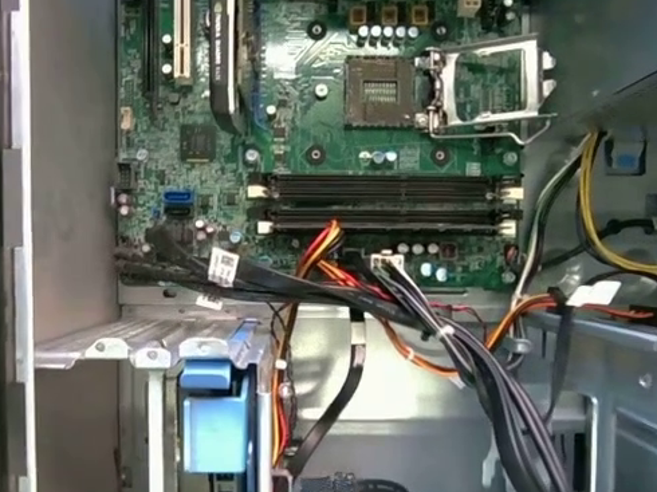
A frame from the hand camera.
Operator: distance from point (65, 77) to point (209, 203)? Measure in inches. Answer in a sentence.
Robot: I'd say 4.1 inches.
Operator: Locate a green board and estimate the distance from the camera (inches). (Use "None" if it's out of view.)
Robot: (380, 102), 12.9 inches
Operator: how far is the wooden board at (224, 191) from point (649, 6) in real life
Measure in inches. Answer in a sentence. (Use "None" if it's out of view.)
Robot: None
